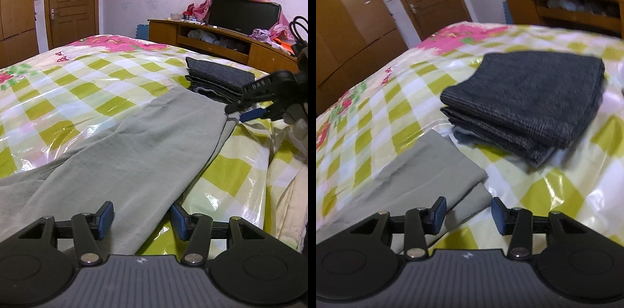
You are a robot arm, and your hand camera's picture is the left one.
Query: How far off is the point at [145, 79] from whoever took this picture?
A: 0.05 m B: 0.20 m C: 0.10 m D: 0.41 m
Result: D
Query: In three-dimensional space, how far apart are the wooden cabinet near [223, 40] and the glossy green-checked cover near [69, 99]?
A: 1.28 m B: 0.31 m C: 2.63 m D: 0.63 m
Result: A
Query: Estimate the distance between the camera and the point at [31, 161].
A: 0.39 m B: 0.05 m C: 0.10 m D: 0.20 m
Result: D
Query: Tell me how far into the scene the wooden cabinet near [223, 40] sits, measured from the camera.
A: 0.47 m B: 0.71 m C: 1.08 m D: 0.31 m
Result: C
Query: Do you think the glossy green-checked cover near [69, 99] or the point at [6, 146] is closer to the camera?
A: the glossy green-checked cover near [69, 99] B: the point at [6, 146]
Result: B
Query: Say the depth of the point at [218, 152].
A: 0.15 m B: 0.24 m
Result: B
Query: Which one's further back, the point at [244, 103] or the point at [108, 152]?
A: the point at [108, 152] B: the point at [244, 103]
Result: B
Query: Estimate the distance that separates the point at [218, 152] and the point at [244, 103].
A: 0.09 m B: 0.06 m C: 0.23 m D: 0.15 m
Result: A
